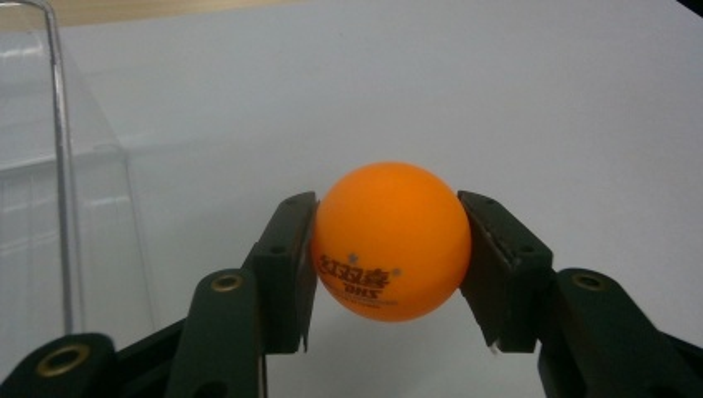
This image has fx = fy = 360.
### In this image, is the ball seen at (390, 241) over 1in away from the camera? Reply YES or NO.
YES

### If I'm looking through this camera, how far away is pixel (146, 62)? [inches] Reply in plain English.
It's about 8.9in away.

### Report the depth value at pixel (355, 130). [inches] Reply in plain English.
The depth is 8.7in.

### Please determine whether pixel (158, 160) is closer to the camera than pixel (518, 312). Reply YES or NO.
NO

